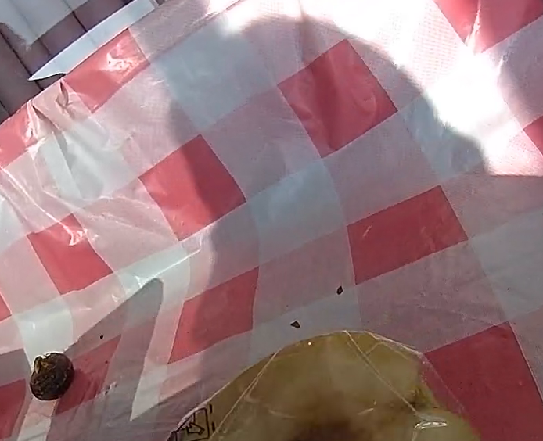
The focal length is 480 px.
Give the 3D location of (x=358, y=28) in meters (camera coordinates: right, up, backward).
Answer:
(0.048, 0.116, -0.269)

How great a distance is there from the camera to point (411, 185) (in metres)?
0.263

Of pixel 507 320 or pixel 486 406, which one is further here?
pixel 507 320

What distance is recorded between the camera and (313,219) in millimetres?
288

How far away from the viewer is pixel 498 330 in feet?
0.510

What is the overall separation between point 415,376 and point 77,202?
286 mm

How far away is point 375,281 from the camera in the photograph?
0.709ft

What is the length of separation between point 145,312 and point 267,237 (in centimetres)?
10.1

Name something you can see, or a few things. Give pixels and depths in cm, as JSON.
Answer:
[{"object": "small dark shrivelled fruit", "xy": [51, 376], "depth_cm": 29.7}]

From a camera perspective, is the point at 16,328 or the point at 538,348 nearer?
the point at 538,348

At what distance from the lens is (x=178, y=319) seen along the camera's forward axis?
28.9cm

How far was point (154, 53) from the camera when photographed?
0.940ft

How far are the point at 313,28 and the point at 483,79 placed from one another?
10.2 cm

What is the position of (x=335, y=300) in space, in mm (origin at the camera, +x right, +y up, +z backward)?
(30, -37, -220)

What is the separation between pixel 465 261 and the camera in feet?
0.638

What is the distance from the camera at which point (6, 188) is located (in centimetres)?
31.7

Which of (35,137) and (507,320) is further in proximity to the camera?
(35,137)

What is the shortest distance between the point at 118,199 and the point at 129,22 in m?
0.359
